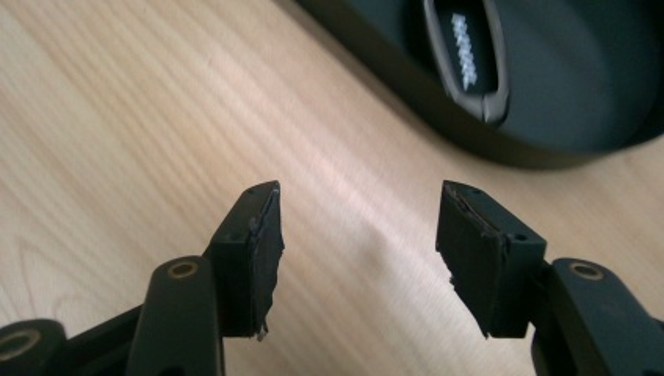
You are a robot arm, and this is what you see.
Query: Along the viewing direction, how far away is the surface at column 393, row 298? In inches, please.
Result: 5.7 inches
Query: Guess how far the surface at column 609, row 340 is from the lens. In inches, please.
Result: 1.9 inches
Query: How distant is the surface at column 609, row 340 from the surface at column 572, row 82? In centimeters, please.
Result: 16.8 centimeters
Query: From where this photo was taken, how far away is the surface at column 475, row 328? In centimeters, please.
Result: 14.4 centimeters
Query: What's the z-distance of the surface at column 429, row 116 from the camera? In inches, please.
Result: 6.3 inches
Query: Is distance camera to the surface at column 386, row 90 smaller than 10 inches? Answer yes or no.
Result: yes
